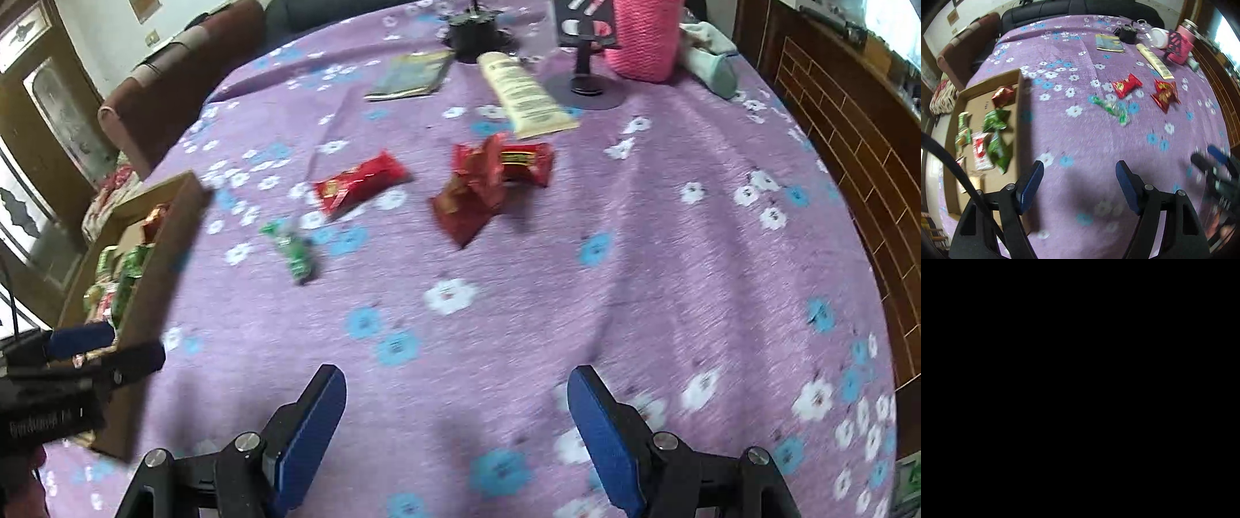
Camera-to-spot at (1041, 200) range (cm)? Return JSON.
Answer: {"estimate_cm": 15.1}
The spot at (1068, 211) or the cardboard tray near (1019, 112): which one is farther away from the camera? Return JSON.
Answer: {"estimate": "cardboard tray near (1019, 112)"}
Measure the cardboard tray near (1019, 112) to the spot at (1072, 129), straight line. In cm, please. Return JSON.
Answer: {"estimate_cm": 9.4}
